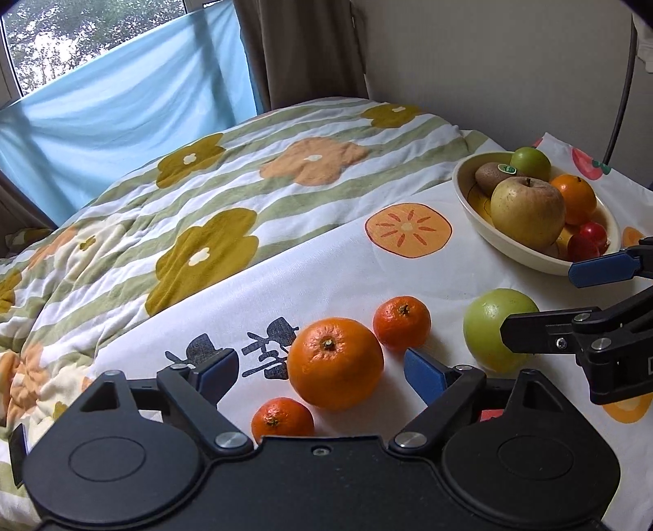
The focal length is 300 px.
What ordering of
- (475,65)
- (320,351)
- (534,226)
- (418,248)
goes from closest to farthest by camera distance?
1. (320,351)
2. (534,226)
3. (418,248)
4. (475,65)

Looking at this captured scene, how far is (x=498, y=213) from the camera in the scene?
8.59 inches

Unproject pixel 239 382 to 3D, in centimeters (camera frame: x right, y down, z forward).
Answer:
(-5.9, 7.1, 20.8)

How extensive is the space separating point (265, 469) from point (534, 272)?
0.274 m

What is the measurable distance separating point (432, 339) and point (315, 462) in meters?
0.171

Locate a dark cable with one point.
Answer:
[623,103]

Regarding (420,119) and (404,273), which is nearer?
(404,273)

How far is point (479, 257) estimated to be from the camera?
24.8 cm

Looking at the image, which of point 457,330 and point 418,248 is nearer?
point 457,330

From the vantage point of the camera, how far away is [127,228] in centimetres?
74.6

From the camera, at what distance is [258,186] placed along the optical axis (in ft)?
2.364

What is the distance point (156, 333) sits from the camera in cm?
24.7

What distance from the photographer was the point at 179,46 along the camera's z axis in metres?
0.934

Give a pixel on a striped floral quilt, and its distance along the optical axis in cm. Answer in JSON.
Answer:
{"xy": [204, 212], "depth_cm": 69.1}

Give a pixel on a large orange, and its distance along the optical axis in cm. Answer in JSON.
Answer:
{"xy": [335, 362], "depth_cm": 16.5}

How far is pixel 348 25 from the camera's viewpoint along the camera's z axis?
1011mm

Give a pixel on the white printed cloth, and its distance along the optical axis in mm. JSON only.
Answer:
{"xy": [347, 278], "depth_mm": 257}

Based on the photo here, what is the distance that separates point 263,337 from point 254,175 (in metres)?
0.649

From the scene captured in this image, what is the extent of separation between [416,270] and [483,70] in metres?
0.970

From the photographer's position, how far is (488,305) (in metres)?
0.167

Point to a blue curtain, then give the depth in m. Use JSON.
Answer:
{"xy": [123, 102], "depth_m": 0.956}

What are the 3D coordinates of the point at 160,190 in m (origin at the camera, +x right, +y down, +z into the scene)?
(-0.516, -0.298, 0.848)
